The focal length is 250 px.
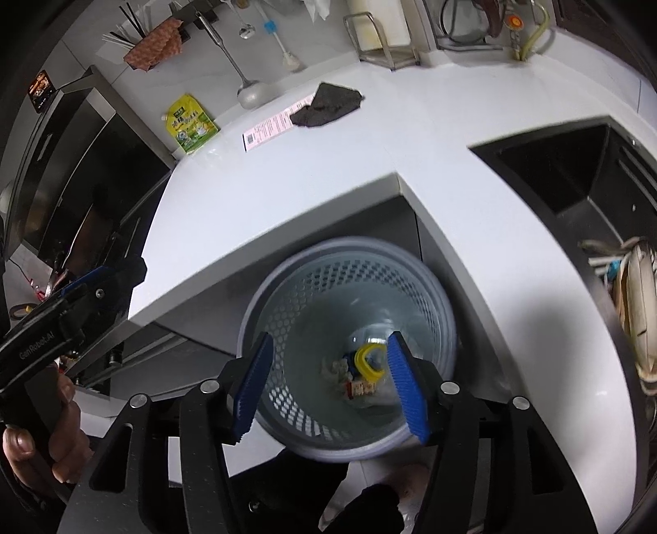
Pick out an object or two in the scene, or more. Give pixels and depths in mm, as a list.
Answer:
- grey perforated waste bin [415,279]: 281 mm
- dark crumpled cloth [326,104]: 367 mm
- pink paper slip [272,127]: 418 mm

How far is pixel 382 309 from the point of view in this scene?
444 millimetres

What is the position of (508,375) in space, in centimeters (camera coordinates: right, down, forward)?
(13.5, 7.1, 14.5)

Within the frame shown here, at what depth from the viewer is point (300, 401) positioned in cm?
34.8

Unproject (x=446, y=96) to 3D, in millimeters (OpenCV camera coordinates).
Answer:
(194, -306, 303)

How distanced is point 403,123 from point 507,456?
376mm

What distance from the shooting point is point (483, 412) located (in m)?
0.07

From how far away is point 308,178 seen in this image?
1.001 ft

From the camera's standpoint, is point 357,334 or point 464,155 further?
point 357,334

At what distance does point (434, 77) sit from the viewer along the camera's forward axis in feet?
1.15

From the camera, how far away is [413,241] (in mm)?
391

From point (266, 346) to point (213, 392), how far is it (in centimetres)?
4.0

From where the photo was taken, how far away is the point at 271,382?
0.33 metres

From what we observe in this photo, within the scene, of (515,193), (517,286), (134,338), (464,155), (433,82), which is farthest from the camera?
(134,338)

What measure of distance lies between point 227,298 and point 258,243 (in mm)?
157

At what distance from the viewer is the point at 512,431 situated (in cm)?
5.1

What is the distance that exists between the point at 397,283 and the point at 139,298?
429 millimetres

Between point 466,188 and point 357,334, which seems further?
point 357,334
